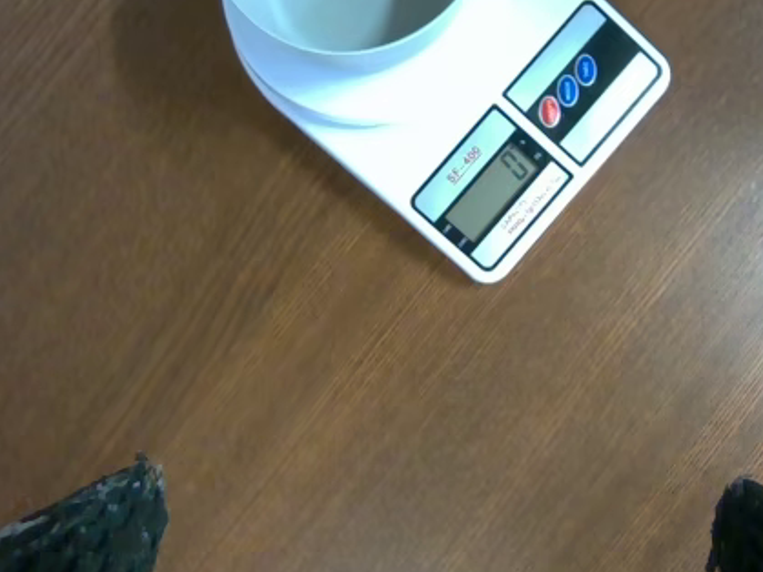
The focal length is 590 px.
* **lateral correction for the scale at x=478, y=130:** right
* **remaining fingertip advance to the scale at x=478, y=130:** 9.4 in
